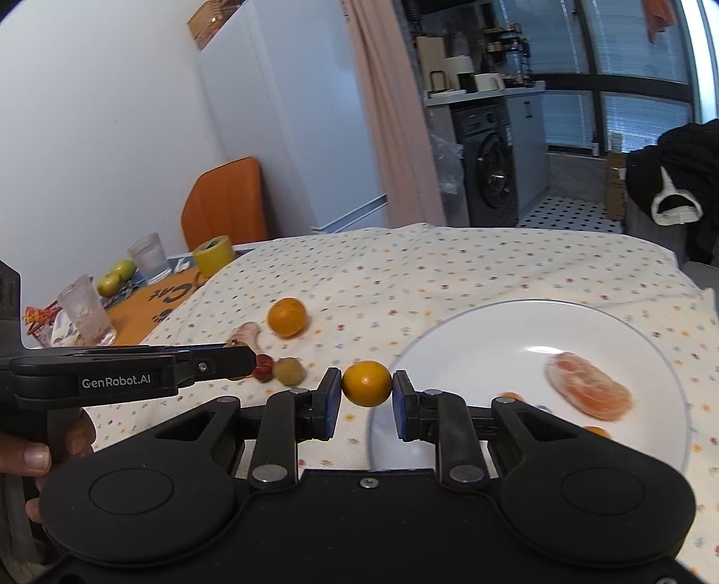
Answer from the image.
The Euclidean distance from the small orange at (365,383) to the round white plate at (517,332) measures 0.163 metres.
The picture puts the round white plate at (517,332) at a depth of 0.246 metres.
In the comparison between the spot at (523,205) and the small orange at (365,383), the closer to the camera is the small orange at (365,383).
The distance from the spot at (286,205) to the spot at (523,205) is 1.668 metres.
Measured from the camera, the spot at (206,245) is 0.608 metres away.
